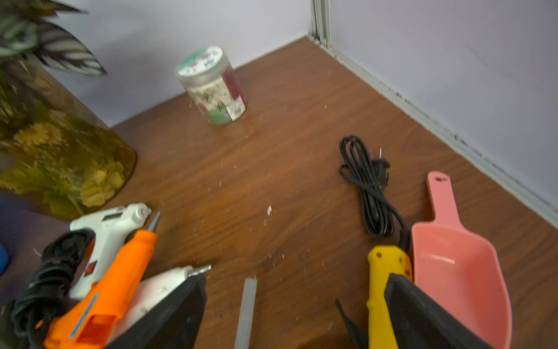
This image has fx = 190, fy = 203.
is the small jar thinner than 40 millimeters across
no

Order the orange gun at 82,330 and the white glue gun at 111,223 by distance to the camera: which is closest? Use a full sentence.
Of the orange gun at 82,330 and the white glue gun at 111,223, the camera is closer to the orange gun.

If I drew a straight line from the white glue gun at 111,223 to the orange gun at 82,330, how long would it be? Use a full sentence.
The distance separating the white glue gun at 111,223 and the orange gun at 82,330 is roughly 137 millimeters.

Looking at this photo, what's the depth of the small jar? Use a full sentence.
The small jar lies at roughly 294 millimeters from the camera.

